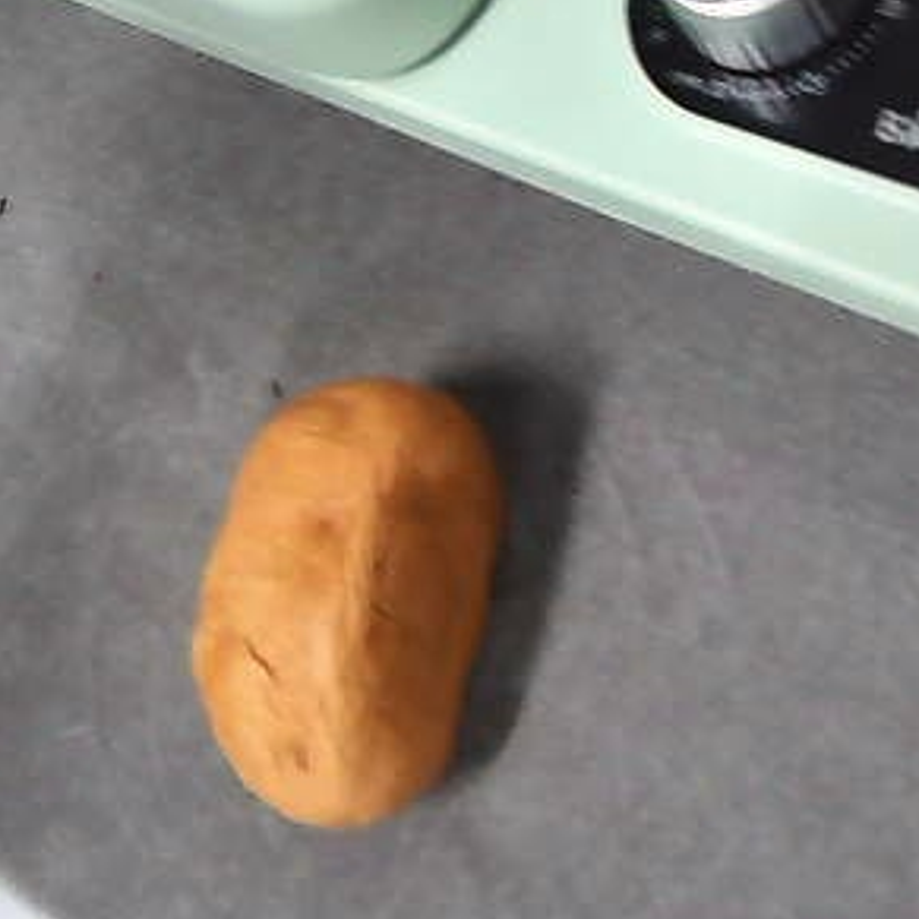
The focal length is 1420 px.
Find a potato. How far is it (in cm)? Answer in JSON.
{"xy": [348, 573], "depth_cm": 27.3}
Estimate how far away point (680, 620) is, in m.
0.29
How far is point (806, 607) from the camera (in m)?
0.28
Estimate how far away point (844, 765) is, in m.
0.27
